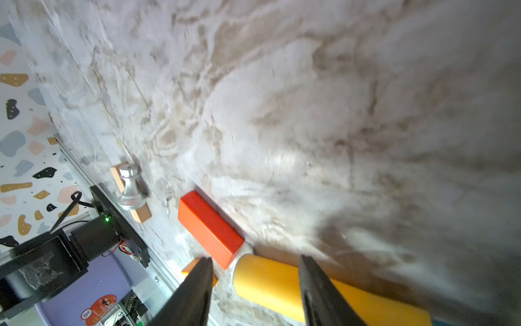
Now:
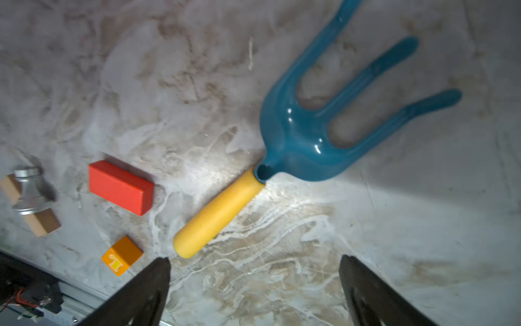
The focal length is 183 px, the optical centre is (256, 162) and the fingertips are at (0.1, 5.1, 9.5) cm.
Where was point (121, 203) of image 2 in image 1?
[208, 250]
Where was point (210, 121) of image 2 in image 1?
[361, 223]
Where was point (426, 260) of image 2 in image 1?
out of view
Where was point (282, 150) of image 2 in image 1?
out of view
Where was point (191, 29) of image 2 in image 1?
[390, 73]
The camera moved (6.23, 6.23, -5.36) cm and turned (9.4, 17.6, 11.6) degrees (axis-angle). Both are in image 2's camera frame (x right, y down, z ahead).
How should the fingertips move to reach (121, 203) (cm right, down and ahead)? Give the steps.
In image 1: (208, 250)
Lens distortion: small
Corrected for the turn = (208, 250) rotated by (-9.4, -17.6, -11.6) degrees = (159, 323)
Disparity in y = 323 - 203 = 120 px
Pixels from centre = 323 - 162 = 161 px
Depth = (focal length · move down - pixels from centre · move ahead) / disparity = (183 · 6.23 - 161 · (-5.36)) / 120 = (1140.09 - (-862.96)) / 120 = 2003.05 / 120 = 16.7 cm
Right of the camera ≈ -12.4 cm
Down from the camera ≈ 3.5 cm
From the fingertips = (right, down, depth) - fingertips = (-12.4, 3.5, 16.7) - (0.1, 5.1, 9.5) = (-12.5, -1.6, 7.2) cm
Would closing now pinch that exact spot? no
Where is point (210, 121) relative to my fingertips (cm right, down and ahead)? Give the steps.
In image 1: (361, 223)
Lens distortion: small
Corrected for the turn = (361, 223) rotated by (-9.4, -17.6, -11.6) degrees = (311, 232)
Disparity in y = 232 - 121 = 111 px
Pixels from centre = 232 - 162 = 70 px
Depth = (focal length · move down - pixels from centre · move ahead) / disparity = (183 · 6.23 - 70 · (-5.36)) / 111 = (1140.09 - (-375.2)) / 111 = 1515.29 / 111 = 13.7 cm
Right of the camera ≈ -3.5 cm
Down from the camera ≈ -2.8 cm
From the fingertips = (right, down, depth) - fingertips = (-3.5, -2.8, 13.7) - (0.1, 5.1, 9.5) = (-3.6, -7.9, 4.2) cm
Would closing now pinch that exact spot? no
